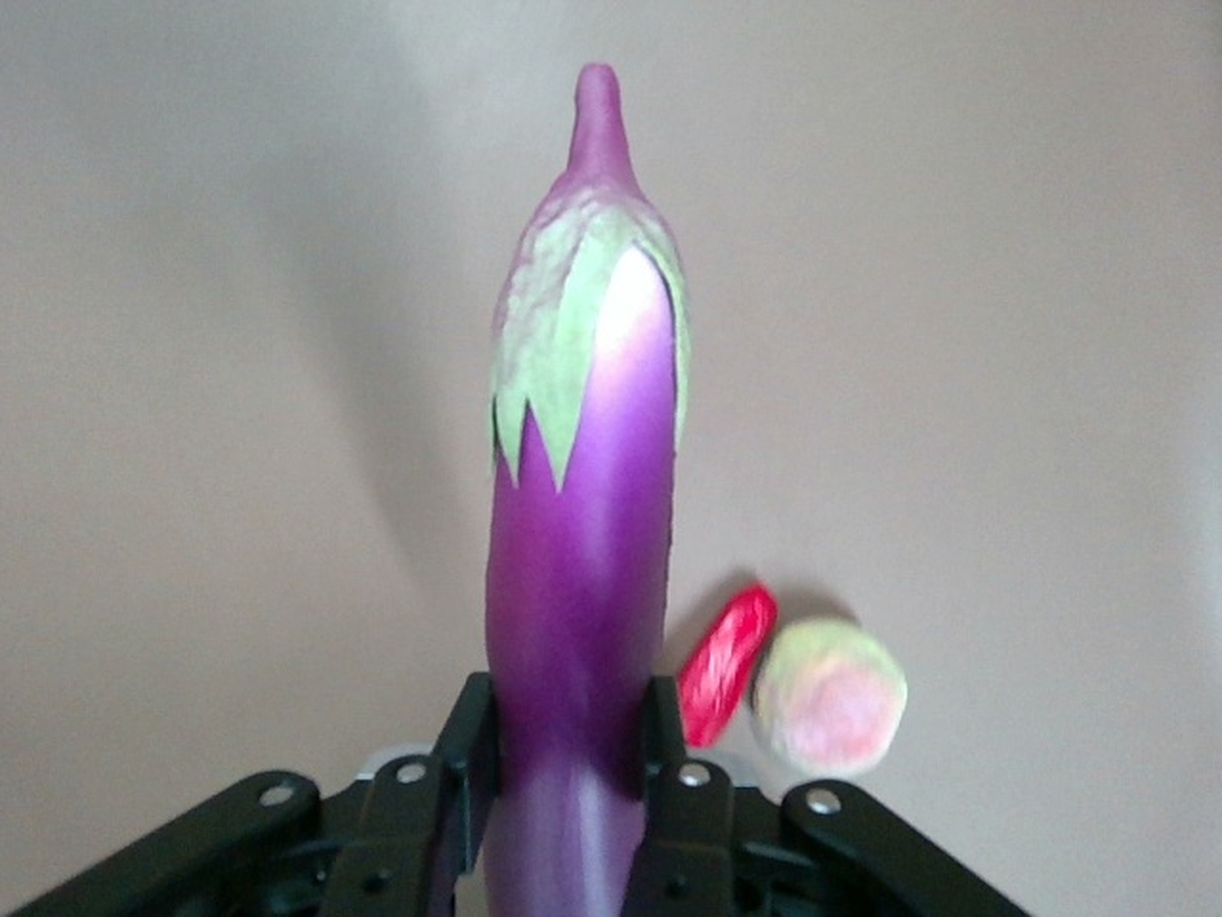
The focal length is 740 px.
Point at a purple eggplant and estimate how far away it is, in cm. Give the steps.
Position in the image: (592, 310)
Edges: (495, 488), (671, 496)
Apparent size = √((671 - 495)² + (496 - 488)²) = 176 px
Actual size ≈ 3.0 cm
Distance = focal length × actual size / apparent size = 740 × 3.0 / 176 = 12.6 cm
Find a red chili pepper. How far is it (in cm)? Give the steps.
Position in the image: (715, 677)
Edges: (695, 648), (748, 677)
Apparent size = √((748 - 695)² + (677 - 648)²) = 60 px
Actual size ≈ 3.3 cm
Distance = focal length × actual size / apparent size = 740 × 3.3 / 60 = 40.7 cm
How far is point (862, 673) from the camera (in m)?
0.360
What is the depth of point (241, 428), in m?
0.372
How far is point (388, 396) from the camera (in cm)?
37.7
